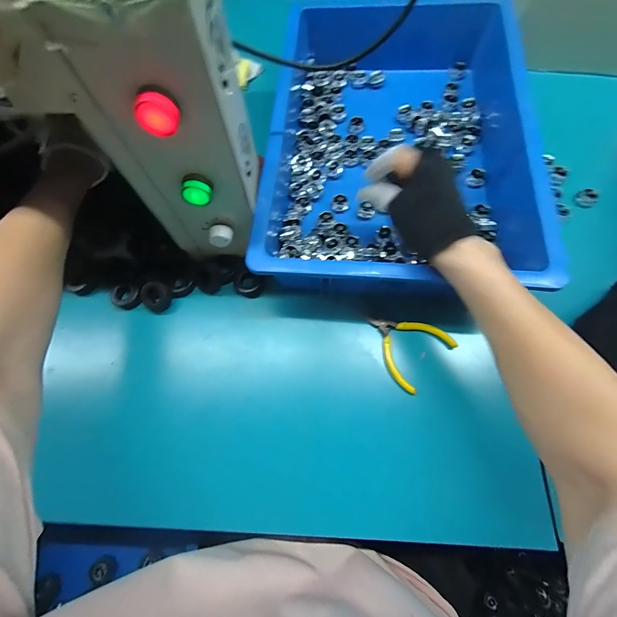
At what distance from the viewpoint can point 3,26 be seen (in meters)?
0.17

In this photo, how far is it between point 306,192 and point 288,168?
53 millimetres

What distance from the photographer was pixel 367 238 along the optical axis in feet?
1.33

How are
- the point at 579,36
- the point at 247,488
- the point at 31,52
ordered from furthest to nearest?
the point at 579,36 > the point at 247,488 > the point at 31,52

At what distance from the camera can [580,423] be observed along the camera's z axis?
0.23 meters

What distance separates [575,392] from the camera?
0.23m

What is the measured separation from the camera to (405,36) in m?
0.47

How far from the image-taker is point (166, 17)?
17.0 cm

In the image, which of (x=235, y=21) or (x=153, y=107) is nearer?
(x=153, y=107)

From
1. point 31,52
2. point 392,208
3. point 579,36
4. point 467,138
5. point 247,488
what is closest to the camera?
point 31,52

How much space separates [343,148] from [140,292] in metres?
0.35

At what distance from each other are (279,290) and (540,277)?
0.28 metres

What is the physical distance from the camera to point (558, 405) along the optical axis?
0.783ft

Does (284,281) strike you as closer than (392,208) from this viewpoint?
No

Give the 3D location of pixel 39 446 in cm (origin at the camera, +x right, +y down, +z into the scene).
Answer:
(-33.7, 17.2, 37.8)

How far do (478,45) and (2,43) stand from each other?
0.58m

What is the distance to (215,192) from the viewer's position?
30.3cm

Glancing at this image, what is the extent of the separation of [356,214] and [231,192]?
186 millimetres

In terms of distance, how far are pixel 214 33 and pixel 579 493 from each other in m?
0.42

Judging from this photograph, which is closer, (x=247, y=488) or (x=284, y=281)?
(x=284, y=281)

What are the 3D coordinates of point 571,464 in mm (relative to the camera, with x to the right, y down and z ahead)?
(194, 116, 234)

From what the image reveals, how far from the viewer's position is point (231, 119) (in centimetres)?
25.7

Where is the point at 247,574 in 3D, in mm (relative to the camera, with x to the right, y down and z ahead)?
(-57, 246, 285)
